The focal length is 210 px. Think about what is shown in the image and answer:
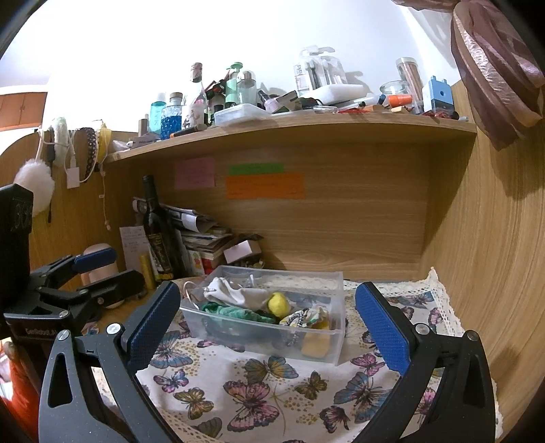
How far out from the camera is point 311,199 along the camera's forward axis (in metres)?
0.496

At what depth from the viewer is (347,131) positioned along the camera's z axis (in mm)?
290

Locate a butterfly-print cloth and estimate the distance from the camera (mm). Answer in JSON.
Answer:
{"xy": [273, 392], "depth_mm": 213}

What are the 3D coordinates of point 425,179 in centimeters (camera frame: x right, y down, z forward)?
(38.0, -11.0, 39.0)

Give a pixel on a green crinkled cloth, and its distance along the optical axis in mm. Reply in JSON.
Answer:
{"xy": [235, 312], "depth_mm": 283}

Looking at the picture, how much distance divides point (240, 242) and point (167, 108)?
35.5 cm

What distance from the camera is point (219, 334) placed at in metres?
0.294

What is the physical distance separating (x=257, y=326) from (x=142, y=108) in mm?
807

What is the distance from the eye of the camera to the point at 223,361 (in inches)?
10.65

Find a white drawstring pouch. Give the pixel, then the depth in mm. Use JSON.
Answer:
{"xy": [235, 294], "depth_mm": 337}

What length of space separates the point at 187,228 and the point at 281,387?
406mm

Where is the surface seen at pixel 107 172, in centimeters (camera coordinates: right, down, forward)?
(-41.4, -13.9, 41.9)

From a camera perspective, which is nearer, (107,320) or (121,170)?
(107,320)

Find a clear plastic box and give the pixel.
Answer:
(336, 344)

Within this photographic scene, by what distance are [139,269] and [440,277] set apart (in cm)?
74.1

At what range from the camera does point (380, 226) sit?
1.507ft

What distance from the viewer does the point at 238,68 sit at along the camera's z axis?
40.6 cm

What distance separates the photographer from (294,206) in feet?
1.686

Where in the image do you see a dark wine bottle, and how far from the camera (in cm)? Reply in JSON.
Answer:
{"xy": [160, 235], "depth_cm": 42.4}

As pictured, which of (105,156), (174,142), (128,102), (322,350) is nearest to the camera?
(322,350)

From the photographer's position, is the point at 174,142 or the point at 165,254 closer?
the point at 174,142

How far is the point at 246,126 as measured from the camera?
0.279 meters

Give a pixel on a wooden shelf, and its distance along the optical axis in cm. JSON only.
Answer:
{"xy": [290, 130], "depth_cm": 29.0}
